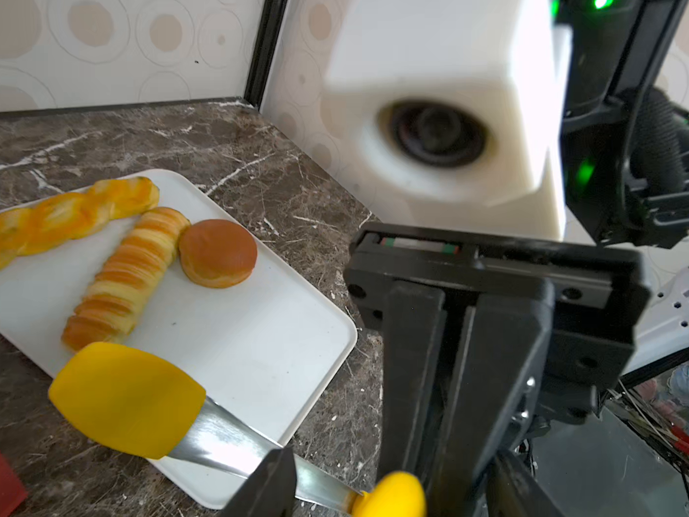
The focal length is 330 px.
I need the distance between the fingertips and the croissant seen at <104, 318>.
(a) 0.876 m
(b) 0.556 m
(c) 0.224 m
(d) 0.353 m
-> (d) 0.353 m
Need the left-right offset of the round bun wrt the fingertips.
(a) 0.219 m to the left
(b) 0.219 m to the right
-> (a) 0.219 m to the left
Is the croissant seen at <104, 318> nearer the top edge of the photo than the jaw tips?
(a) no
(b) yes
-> (b) yes
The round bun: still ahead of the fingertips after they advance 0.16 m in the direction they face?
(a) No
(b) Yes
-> (b) Yes
